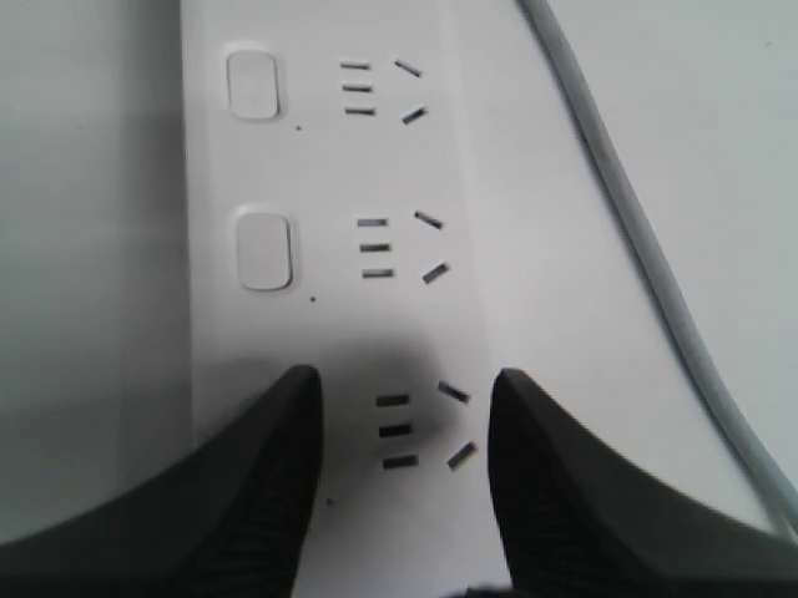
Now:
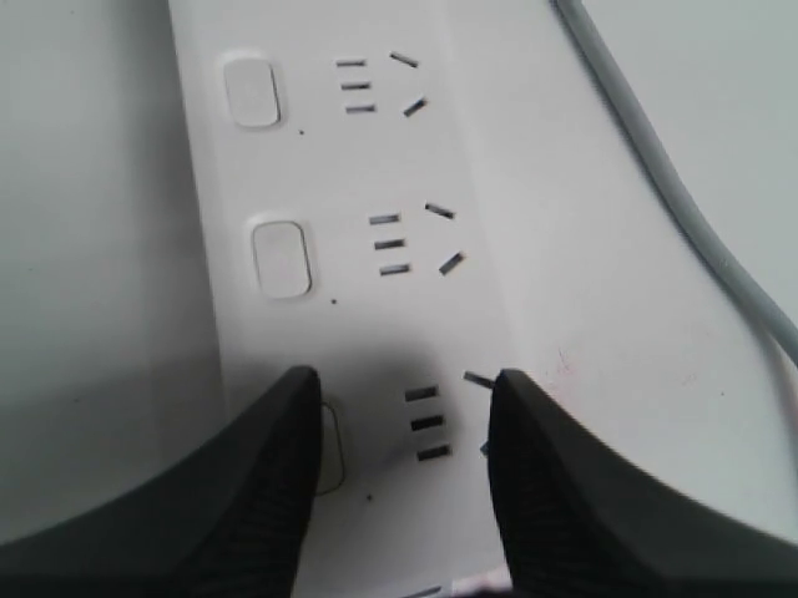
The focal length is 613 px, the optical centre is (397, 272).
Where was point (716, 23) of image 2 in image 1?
[757, 166]
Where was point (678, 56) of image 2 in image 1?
[716, 200]
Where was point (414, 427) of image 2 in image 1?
moved
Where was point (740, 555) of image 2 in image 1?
on the gripper
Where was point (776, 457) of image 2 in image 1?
out of view
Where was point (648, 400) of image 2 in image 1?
hidden
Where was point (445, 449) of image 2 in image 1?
moved
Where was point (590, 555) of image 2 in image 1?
on the gripper
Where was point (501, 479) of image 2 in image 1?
on the gripper
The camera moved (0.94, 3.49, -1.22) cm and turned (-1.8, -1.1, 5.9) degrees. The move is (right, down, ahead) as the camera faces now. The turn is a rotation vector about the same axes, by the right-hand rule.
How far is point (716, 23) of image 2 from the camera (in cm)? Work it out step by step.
In image 1: (757, 166)
Lens distortion: small
With the camera's turn undone = (757, 166) rotated by (1.8, 1.1, -5.9) degrees = (761, 107)
Disparity in y = 107 - 23 = 84 px
Pixels from centre = 107 - 272 = -165 px
Depth = (focal length * move down - pixels from centre * move ahead) / disparity = (613 * 3.49 - (-165) * (-1.22)) / 84 = (2139.37 - 201.3) / 84 = 1938.07 / 84 = 23.1 cm
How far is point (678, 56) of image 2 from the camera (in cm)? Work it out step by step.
In image 1: (716, 200)
Lens distortion: small
With the camera's turn undone = (716, 200) rotated by (1.8, 1.1, -5.9) degrees = (722, 146)
Disparity in y = 146 - 56 = 90 px
Pixels from centre = 146 - 272 = -126 px
Depth = (focal length * move down - pixels from centre * move ahead) / disparity = (613 * 3.49 - (-126) * (-1.22)) / 90 = (2139.37 - 153.72) / 90 = 1985.65 / 90 = 22.1 cm
